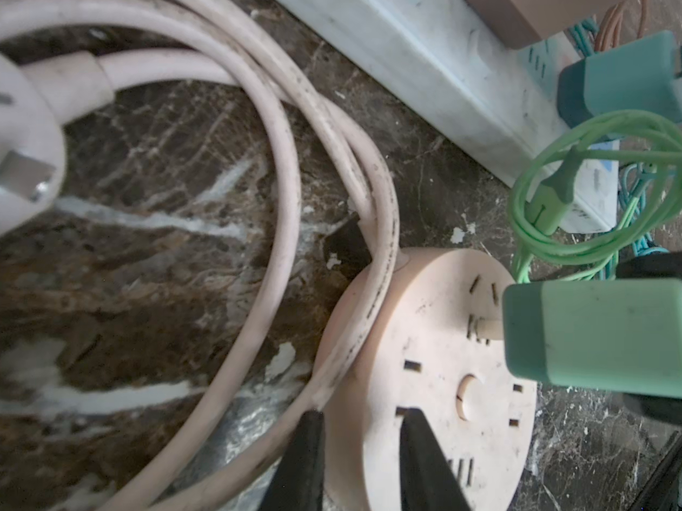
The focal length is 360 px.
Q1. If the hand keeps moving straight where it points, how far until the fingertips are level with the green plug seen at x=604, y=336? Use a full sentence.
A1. The gripper's remaining advance to be level with the green plug seen at x=604, y=336 is 8mm.

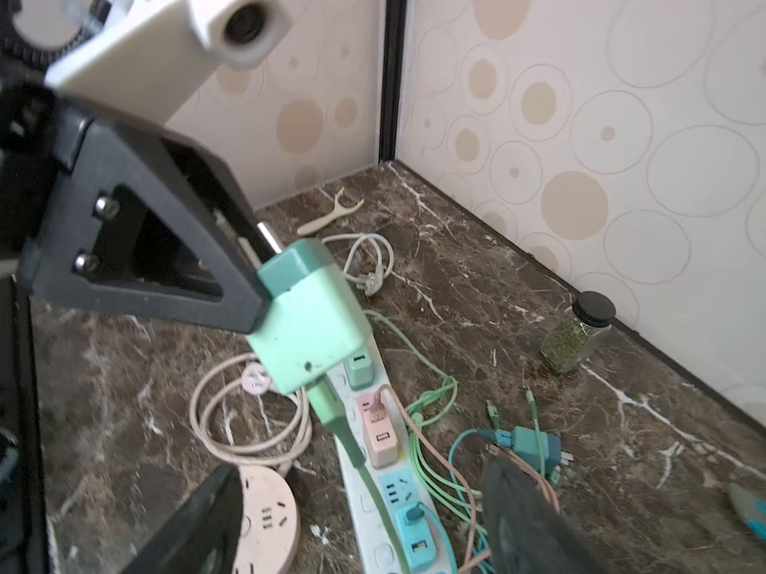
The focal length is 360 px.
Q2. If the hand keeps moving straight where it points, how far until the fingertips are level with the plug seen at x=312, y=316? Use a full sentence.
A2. The gripper's remaining advance to be level with the plug seen at x=312, y=316 is 51mm.

